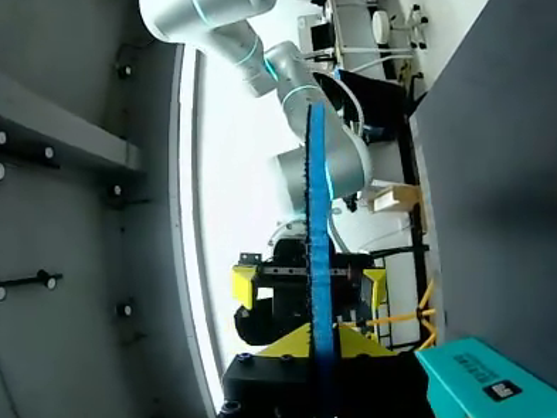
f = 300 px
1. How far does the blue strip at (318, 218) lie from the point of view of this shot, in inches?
Around 3.6 inches.
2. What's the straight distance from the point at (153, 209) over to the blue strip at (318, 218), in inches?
About 132.2 inches apart.
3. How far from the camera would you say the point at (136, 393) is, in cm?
The point at (136, 393) sits about 264.5 centimetres away.
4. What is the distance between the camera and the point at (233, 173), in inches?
Around 131.8 inches.
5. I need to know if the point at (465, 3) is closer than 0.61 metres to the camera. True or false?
false
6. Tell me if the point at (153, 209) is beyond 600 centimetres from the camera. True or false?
false
